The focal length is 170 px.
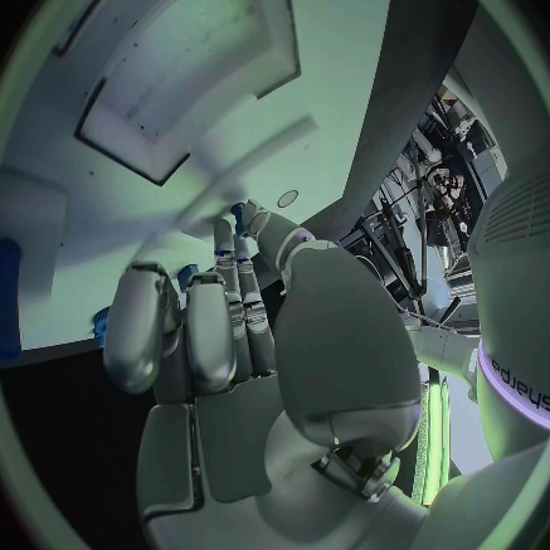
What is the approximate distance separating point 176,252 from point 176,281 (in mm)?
47

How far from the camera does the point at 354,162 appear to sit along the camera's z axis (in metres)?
0.17

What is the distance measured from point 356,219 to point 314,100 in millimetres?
445

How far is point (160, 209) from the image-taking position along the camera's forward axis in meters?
0.09

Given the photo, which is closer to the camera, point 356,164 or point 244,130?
point 244,130

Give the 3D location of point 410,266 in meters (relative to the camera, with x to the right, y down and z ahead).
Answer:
(0.548, -0.029, 0.549)

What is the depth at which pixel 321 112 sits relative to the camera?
0.09 m

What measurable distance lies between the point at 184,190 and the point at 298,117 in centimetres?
7.9

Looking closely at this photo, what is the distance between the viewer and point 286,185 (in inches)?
5.51

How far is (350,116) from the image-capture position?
0.331 feet

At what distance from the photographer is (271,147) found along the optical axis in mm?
96

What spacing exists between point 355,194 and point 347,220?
0.17 m

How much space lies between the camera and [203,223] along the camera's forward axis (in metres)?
0.12

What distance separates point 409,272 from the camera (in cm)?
55.7

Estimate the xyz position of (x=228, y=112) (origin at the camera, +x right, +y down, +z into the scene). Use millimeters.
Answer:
(-18, -49, 52)

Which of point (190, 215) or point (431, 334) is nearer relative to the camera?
point (190, 215)

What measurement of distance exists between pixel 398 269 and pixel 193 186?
2.315 feet

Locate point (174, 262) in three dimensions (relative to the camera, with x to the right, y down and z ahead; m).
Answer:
(-0.095, -0.009, 0.143)

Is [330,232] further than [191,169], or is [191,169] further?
[330,232]

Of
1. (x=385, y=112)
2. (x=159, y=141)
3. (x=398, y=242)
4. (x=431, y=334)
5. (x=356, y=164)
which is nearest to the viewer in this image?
(x=159, y=141)

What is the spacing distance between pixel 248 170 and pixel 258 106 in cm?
3.6

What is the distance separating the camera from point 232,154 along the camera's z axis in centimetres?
8.8

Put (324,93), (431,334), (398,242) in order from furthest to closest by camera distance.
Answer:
(398,242)
(431,334)
(324,93)
